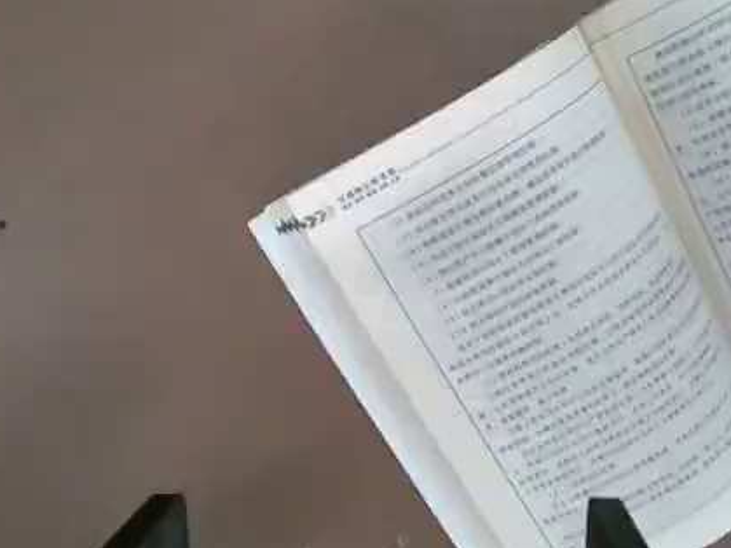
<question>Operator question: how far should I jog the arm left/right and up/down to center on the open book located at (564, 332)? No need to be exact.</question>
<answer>right by 0.06 m, up by 0.02 m</answer>
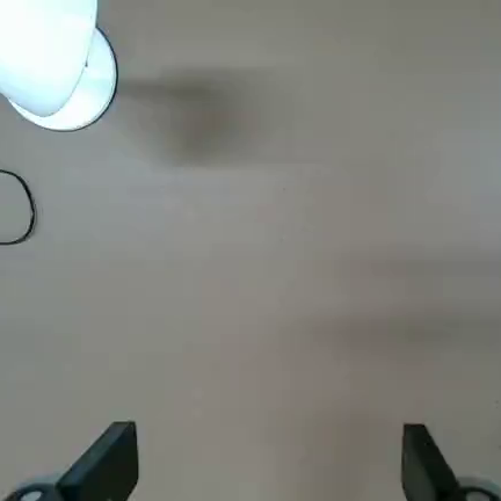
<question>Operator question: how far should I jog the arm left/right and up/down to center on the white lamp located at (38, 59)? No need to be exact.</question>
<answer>left by 0.16 m, up by 0.18 m</answer>
